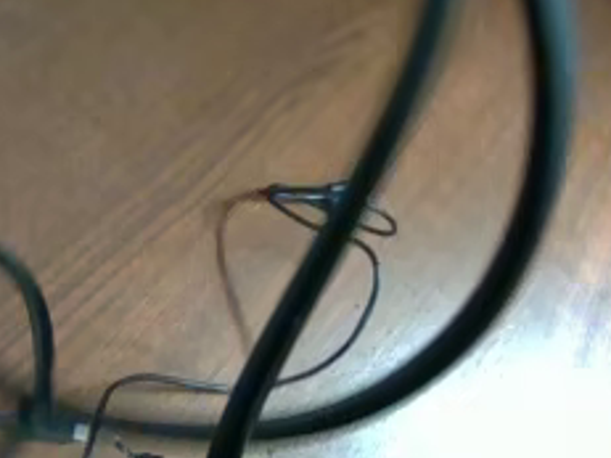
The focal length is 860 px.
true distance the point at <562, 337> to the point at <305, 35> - 26.7 cm
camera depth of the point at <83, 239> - 46.4 cm
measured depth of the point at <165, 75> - 53.8 cm
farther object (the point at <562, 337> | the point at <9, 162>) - the point at <562, 337>
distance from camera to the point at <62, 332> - 43.7 cm
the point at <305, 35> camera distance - 60.4 cm
